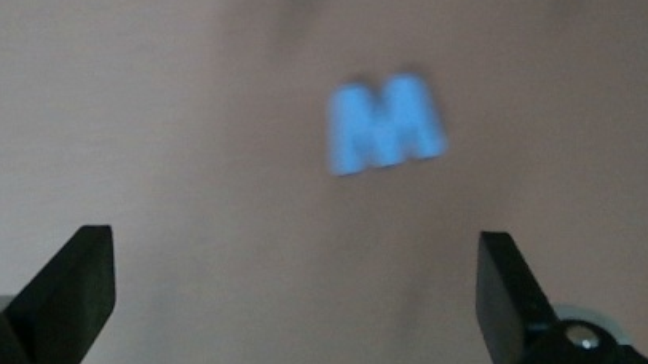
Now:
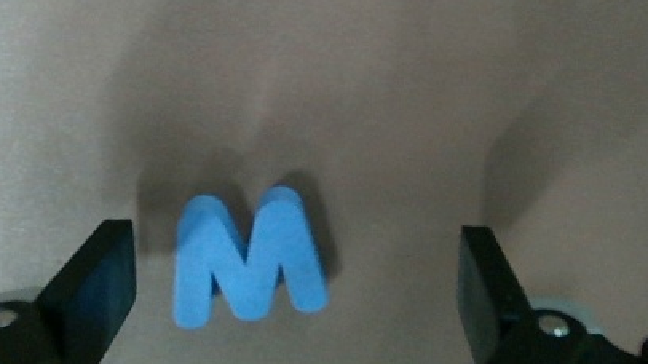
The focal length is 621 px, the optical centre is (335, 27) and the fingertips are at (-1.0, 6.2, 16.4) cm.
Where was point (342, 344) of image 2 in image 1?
[456, 182]
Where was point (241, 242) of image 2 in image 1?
[375, 113]
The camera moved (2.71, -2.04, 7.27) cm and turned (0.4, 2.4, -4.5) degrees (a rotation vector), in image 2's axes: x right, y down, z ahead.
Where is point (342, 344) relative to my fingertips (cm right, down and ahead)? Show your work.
In image 1: (456, 182)
Lens distortion: small
With the camera's turn undone = (456, 182) rotated by (-0.4, -2.4, 4.5) degrees = (417, 193)
Disparity in y = 193 − 344 = -151 px
Pixels from centre = 193 − 27 = 166 px
Depth = (focal length × move down − pixels from centre × move ahead) ÷ disparity = (621 × (-2.04) − 166 × 7.27) ÷ (-151) = (-1266.84 − 1206.82) ÷ (-151) = -2473.66 ÷ (-151) = 16.4 cm
Right of the camera = (x − centre x) × depth ÷ focal length = (342 − 335) × 16.4 ÷ 621 = 0.2 cm
Down from the camera = (y − centre y) × depth ÷ focal length = (344 − 27) × 16.4 ÷ 621 = 8.4 cm
From the fingertips = (right, down, depth) − fingertips = (0.2, 8.4, 16.4) − (-1.0, 6.2, 16.4) = (1.2, 2.2, 0.0) cm
Would the fingertips close on that exact spot? no
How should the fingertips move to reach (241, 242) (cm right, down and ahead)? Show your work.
In image 1: (375, 113)
Lens distortion: small
With the camera's turn undone = (375, 113) rotated by (-0.4, -2.4, 4.5) degrees = (342, 119)
Disparity in y = 119 − 242 = -123 px
Pixels from centre = 119 − 27 = 92 px
Depth = (focal length × move down − pixels from centre × move ahead) ÷ disparity = (621 × (-2.04) − 92 × 7.27) ÷ (-123) = (-1266.84 − 668.84) ÷ (-123) = -1935.68 ÷ (-123) = 15.7 cm
Right of the camera = (x − centre x) × depth ÷ focal length = (241 − 335) × 15.7 ÷ 621 = -2.4 cm
Down from the camera = (y − centre y) × depth ÷ focal length = (242 − 27) × 15.7 ÷ 621 = 5.4 cm
From the fingertips = (right, down, depth) − fingertips = (-2.4, 5.4, 15.7) − (-1.0, 6.2, 16.4) = (-1.4, -0.8, -0.7) cm
Would the fingertips close on that exact spot? yes
